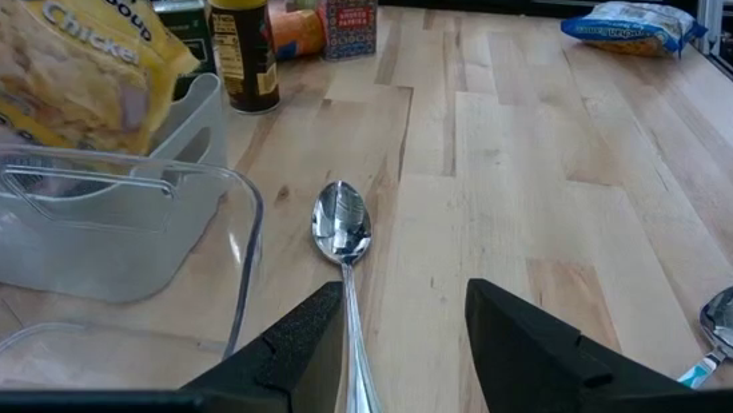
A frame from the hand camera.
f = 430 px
Q1. From this vantage point, how far off is the red tin at [346, 16]?
A1. In camera coordinates, the red tin at [346, 16] has a depth of 48.2 cm.

Q2. How much distance separates the camera from the metal spoon at [342, 231]?
A2. The metal spoon at [342, 231] sits 27.0 cm from the camera.

Q3. Can you estimate how far the dark spice jar at [242, 43] is from the red tin at [346, 16]?
A3. The actual distance between the red tin at [346, 16] and the dark spice jar at [242, 43] is close to 15.5 cm.

Q4. I'd like the distance from the camera to the dark spice jar at [242, 43].
A4. In camera coordinates, the dark spice jar at [242, 43] has a depth of 37.2 cm.

Q5. In this image, which is closer: the spot at [330, 51] or the spot at [377, 293]?
A5. Looking at the spot at [330, 51] and the spot at [377, 293], what sits nearer the lens is the spot at [377, 293].

Q6. Report the depth value at the spot at [478, 111].
A6. The spot at [478, 111] is at a depth of 42.4 cm.

